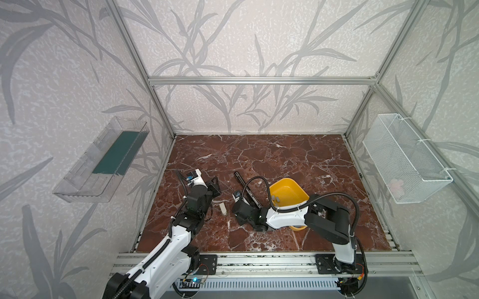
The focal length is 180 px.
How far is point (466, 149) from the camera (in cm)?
59.1
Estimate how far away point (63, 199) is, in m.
0.553
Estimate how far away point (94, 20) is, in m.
0.663
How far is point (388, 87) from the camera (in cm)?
91.9
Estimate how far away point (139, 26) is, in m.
0.785
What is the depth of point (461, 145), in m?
0.604
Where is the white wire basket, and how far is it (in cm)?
(407, 177), 78.2 cm
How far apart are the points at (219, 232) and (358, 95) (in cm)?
106.0
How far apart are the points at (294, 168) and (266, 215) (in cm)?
47.8
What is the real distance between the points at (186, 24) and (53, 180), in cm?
73.6
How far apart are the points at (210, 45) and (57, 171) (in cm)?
73.5
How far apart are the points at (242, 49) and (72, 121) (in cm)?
70.7
